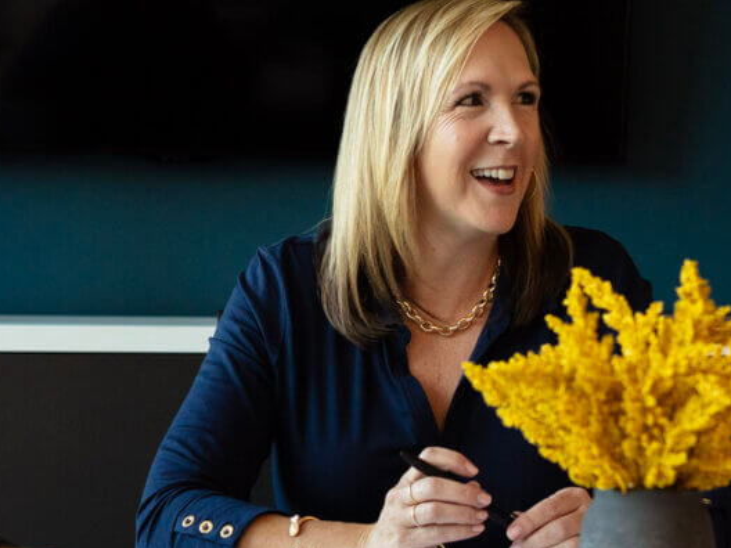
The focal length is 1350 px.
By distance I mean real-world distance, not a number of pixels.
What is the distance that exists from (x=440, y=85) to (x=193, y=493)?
2.04 ft

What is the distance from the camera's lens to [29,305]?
2.96 meters

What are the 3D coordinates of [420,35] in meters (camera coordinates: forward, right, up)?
(1.76, 0.07, 0.31)

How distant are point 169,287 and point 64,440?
1.93ft

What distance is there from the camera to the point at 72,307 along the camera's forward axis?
2.97 meters

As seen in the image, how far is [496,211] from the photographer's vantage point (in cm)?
170

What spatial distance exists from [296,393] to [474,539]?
10.8 inches

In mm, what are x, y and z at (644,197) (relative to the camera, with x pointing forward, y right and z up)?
(3107, 642, 177)

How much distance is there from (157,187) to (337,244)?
4.30 ft

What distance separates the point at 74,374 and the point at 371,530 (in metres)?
1.33

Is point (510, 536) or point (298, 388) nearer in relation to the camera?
point (510, 536)

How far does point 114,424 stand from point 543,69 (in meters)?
1.24

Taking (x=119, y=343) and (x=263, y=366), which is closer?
(x=263, y=366)

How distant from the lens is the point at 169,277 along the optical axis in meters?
2.99

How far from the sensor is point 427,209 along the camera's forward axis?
179 cm

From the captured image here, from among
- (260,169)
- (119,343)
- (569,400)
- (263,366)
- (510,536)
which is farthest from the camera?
(260,169)

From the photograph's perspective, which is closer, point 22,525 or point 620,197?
point 22,525

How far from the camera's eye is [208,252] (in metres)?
3.00

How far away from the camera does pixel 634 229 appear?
10.2ft

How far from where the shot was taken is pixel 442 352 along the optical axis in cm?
171

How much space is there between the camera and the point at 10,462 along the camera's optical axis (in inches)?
97.7

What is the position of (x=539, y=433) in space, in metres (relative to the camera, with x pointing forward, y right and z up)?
(0.82, 0.11, -0.10)

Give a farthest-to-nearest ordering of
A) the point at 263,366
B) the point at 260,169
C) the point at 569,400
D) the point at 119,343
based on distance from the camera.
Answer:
the point at 260,169
the point at 119,343
the point at 263,366
the point at 569,400
